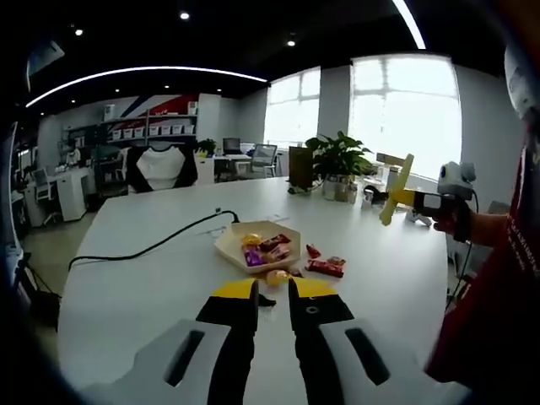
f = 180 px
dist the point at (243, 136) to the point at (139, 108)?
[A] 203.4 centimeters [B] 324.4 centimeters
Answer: [B]
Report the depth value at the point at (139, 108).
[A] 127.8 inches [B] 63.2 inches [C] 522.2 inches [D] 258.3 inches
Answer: [A]
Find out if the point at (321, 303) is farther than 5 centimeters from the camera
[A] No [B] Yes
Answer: [B]
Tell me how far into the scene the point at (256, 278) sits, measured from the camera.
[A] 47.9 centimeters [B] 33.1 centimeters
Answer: [B]
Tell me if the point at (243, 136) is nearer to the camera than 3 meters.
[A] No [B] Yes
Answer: [A]
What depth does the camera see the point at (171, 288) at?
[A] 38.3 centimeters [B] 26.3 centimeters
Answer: [B]
